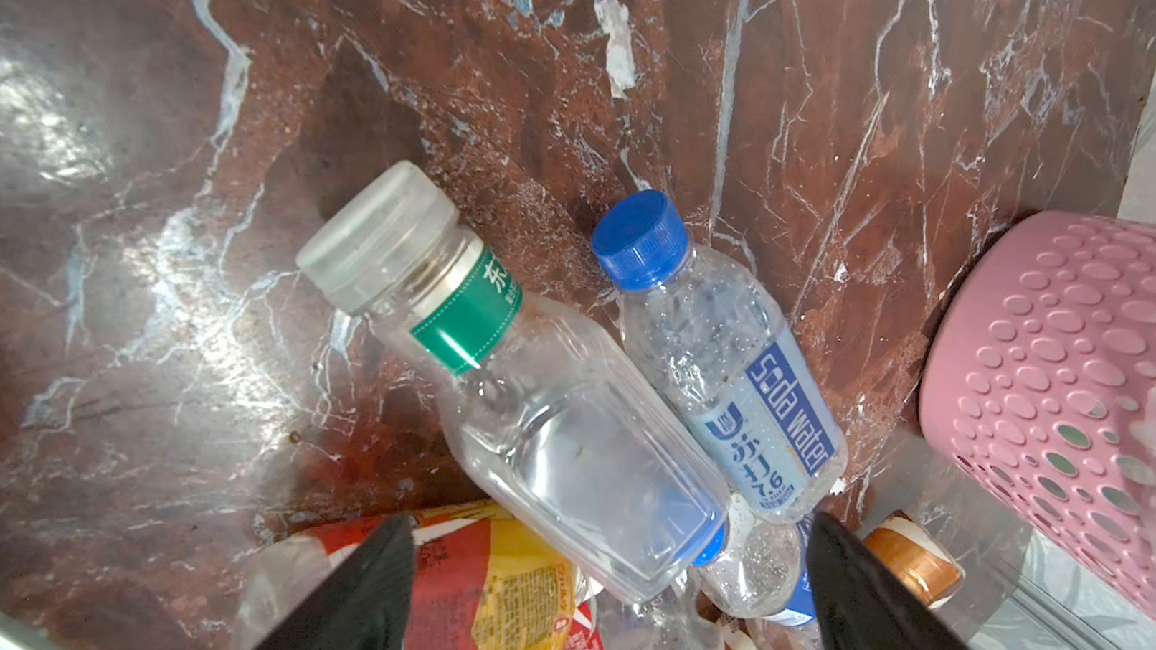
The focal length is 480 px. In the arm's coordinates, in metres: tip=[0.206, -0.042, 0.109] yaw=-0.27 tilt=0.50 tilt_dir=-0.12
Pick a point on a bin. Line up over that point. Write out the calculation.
Bin: pixel (1083, 372)
Going straight down, the gripper lands at: (516, 395)
Gap right in the image ≈ 0.315 m
Gap up in the image ≈ -0.074 m (as if seen from straight overhead; perspective puts the point's pixel above the landing spot)
Image right, in the arm's axes = (cos(yaw), sin(yaw)) = (cos(-0.27), sin(-0.27)) = (0.964, -0.267)
Image up, in the arm's axes = (-sin(yaw), cos(yaw)) = (0.267, 0.964)
Move = gap right * image right + gap up * image up = 0.315 * (0.964, -0.267) + (-0.074) * (0.267, 0.964) = (0.284, -0.155) m
New position = tip + move = (0.206, -0.042) + (0.284, -0.155) = (0.490, -0.197) m
Distance to move = sqrt(0.284^2 + (-0.155)^2) = 0.324 m
Already lined up (within 0.02 m)? 0.324 >= 0.02, so no
